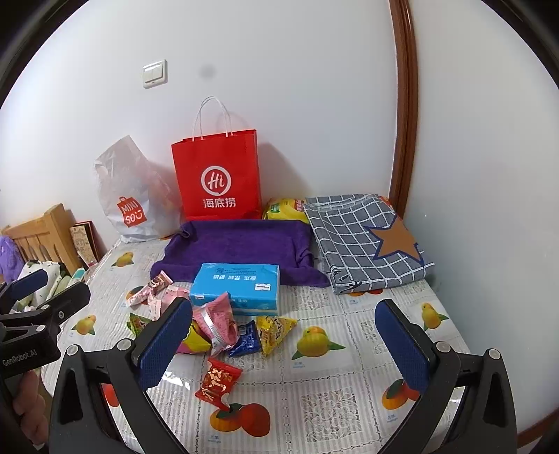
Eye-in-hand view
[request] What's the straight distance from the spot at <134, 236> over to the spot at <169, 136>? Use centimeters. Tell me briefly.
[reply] Going straight from the spot at <134, 236> to the spot at <169, 136> covers 33.6 cm.
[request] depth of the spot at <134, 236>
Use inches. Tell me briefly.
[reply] The camera is separated from the spot at <134, 236> by 21.8 in.
